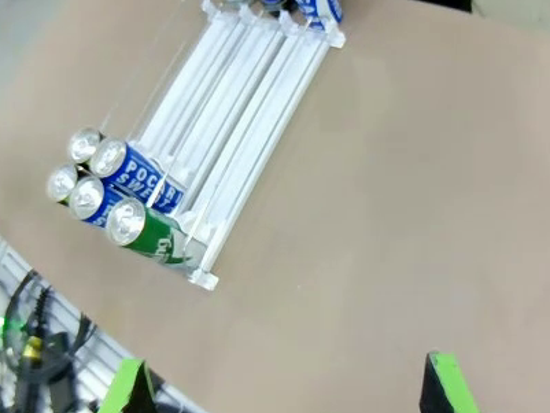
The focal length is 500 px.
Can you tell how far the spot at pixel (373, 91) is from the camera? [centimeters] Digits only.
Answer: 61.1
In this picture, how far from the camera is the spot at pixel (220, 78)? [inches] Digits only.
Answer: 27.9
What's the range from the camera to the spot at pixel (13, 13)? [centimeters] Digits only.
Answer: 286.5
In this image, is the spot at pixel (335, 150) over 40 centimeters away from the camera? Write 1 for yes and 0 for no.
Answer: 1
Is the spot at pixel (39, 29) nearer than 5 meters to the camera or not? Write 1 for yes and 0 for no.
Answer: 1
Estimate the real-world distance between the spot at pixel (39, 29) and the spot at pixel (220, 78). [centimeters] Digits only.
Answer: 248.1
